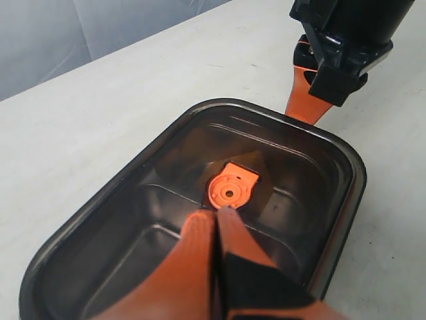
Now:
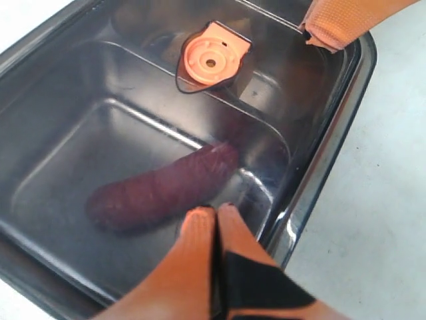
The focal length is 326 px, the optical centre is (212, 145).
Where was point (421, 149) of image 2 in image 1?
out of view
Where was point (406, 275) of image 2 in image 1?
out of view
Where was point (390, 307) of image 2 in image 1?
out of view
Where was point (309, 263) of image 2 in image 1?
out of view
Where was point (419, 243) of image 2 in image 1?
out of view
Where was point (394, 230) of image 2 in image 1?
out of view
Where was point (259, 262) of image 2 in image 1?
on the gripper
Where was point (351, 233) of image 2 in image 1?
out of view
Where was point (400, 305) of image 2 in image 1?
out of view
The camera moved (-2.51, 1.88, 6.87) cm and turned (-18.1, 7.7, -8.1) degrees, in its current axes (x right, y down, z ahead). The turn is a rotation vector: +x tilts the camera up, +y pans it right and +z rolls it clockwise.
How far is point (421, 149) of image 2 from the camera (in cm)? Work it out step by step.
Same point in image 1: out of view, so can't triangulate
Estimated depth ≈ 24.7 cm
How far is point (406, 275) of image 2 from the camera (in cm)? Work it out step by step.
Same point in image 1: out of view, so can't triangulate
Estimated depth ≈ 20.0 cm
